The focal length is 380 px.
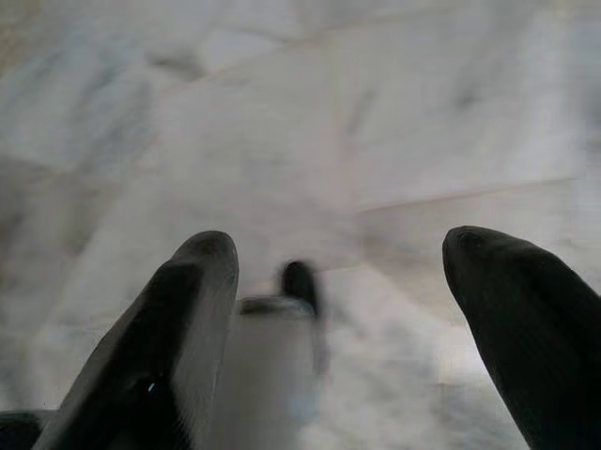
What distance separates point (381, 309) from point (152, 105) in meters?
0.691

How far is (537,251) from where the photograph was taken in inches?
2.85

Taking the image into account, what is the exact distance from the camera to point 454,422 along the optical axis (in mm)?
659

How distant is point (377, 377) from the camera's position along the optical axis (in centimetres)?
68.3

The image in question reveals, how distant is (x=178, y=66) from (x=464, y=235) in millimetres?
939

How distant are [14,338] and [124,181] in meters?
0.453

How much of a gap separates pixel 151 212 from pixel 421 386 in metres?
0.673

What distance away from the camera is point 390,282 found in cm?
69.6

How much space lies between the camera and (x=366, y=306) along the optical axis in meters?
0.700

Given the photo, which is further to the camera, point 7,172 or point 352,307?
point 7,172

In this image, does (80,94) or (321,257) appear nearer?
(321,257)

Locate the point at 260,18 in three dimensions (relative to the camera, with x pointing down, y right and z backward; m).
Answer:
(-0.486, -0.095, -0.886)

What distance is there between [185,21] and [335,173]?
540mm

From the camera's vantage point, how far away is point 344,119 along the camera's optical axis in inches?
31.10

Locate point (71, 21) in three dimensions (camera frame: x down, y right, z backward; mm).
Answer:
(-498, -561, -919)

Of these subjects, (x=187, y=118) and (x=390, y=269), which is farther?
(x=187, y=118)

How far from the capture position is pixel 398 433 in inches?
26.34

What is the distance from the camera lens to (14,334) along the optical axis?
0.890m

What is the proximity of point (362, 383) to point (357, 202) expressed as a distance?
334mm

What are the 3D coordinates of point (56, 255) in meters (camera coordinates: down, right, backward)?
(0.075, -0.580, -0.894)

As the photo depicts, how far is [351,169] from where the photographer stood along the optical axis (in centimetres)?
74.7
